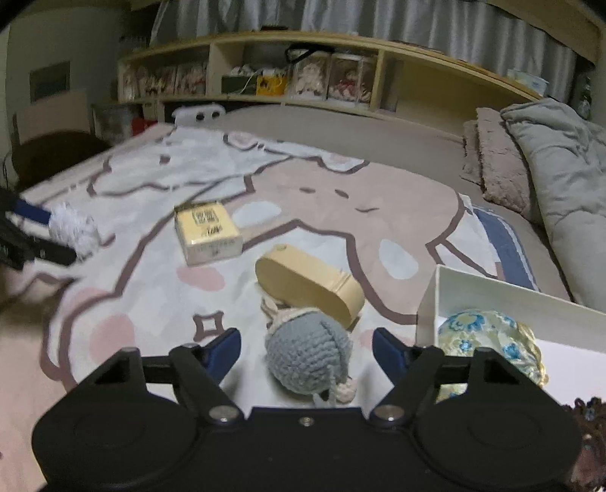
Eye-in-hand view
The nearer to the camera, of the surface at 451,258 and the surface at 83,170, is the surface at 451,258.
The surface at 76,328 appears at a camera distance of 158 millimeters.
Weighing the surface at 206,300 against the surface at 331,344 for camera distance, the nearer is the surface at 331,344.
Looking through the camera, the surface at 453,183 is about 567 millimeters away.
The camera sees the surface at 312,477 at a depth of 38 millimeters.
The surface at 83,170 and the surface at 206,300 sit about 409 millimeters from each other.
